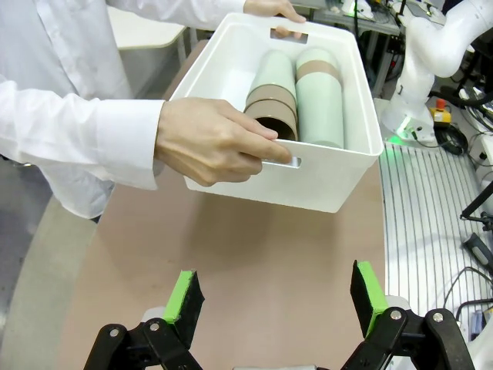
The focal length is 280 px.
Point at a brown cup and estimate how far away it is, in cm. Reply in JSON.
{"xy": [266, 92], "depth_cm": 40.4}
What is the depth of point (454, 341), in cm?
6.4
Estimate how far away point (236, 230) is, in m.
0.54
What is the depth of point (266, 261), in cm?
50.4
